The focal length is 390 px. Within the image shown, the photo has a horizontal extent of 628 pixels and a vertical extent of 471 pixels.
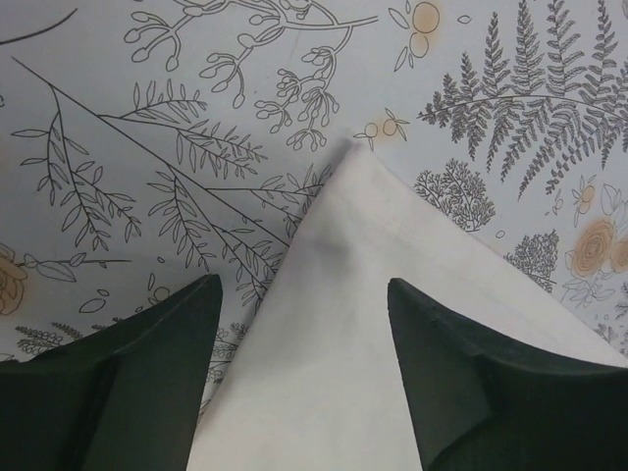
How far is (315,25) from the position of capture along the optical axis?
0.133 m

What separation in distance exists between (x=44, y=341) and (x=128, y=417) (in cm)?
8.3

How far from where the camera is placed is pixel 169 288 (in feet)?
0.474

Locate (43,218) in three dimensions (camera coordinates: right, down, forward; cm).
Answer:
(-8.3, -0.7, 12.1)

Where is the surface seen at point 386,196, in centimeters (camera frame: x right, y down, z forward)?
(3.4, -1.8, 16.6)

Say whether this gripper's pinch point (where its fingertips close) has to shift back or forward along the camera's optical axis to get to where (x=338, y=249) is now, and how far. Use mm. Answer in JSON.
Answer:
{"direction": "forward", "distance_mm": 18}

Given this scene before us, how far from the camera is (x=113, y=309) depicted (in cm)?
13.9

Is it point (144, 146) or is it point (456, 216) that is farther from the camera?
point (456, 216)

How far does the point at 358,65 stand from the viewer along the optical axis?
0.144m

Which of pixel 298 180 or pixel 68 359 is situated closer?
pixel 68 359

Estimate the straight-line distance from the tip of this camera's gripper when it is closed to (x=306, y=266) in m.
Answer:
0.017

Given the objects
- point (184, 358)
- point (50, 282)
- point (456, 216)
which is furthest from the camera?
point (456, 216)

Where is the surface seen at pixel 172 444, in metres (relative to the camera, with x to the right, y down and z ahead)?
(-0.034, 0.052, 0.097)

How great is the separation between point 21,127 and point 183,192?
49 mm

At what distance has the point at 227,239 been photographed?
14.7cm

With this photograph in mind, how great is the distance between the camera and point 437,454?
93 millimetres

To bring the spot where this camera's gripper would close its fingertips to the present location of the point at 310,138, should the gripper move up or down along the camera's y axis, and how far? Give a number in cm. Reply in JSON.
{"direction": "up", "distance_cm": 5.6}

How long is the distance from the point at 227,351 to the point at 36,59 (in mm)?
121

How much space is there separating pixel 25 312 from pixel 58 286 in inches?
0.54

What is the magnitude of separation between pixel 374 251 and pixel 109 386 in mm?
129

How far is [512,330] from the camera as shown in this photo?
0.237 m

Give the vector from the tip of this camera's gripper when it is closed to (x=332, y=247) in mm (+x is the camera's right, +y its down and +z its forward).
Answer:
(13, -14, 17)

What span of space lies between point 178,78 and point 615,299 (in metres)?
0.325

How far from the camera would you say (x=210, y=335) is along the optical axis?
0.135 m

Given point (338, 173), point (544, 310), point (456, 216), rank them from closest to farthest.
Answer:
point (338, 173) < point (456, 216) < point (544, 310)

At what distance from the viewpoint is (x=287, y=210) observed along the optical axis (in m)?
0.153

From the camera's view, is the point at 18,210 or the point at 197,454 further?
the point at 197,454
